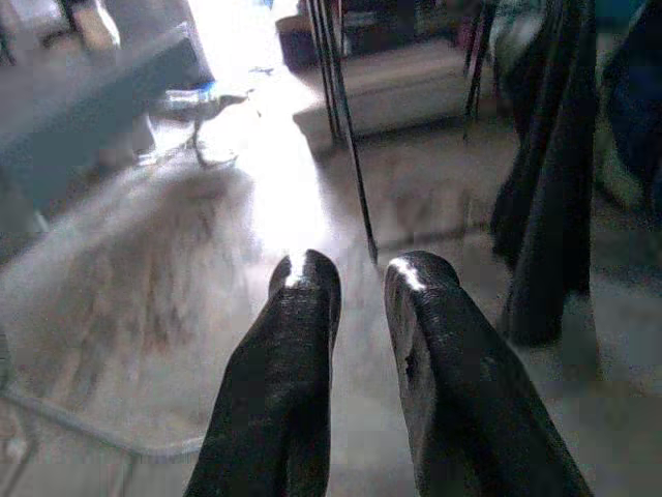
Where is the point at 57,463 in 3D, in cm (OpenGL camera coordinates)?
(-58.7, -45.4, -88.8)

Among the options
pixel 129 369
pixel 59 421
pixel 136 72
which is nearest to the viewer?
pixel 136 72

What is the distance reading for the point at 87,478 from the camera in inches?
33.46

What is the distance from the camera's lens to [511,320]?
0.699 metres

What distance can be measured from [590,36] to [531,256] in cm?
29.3

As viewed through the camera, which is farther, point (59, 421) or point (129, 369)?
point (129, 369)

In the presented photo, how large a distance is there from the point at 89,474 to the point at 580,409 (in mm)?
992

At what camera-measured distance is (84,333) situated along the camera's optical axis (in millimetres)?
1199

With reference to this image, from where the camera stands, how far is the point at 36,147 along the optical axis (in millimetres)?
288

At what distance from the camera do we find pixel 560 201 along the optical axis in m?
0.571

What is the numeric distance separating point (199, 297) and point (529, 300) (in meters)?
0.920

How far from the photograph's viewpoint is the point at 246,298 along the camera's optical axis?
1.203m

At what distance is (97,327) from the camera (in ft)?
3.981

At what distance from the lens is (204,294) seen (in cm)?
125.1

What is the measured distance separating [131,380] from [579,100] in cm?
108.1

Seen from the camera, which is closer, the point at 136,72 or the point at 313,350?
the point at 313,350

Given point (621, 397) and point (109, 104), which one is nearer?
point (109, 104)

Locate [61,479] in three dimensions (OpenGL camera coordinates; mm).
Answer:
(-558, -471, -857)

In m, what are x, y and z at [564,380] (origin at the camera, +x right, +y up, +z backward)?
(0.470, -0.268, -0.853)

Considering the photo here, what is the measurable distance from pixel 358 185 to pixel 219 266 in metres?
0.522

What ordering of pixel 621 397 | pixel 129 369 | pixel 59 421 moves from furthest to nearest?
pixel 129 369
pixel 621 397
pixel 59 421

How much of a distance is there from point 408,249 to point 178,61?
0.866 meters

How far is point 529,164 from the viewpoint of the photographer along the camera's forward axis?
0.633 metres
